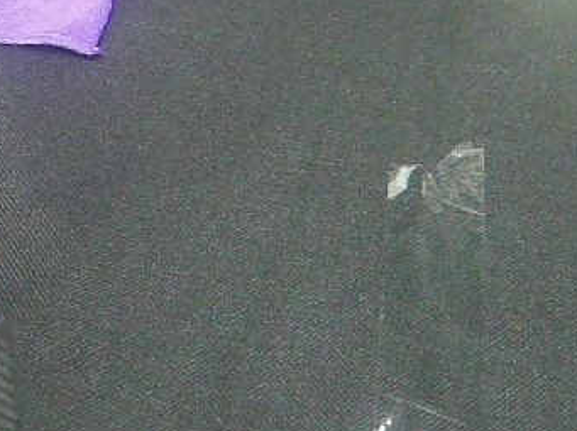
- Along the approach direction, how far is the black cloth at pixel 244,201 past the fingertips in inches? Reply in plain English.
- Roughly 9.3 inches.
- The black cloth at pixel 244,201 sideways from the fingers: how far in inches? Reply in plain English.
- Should be 1.3 inches to the left.
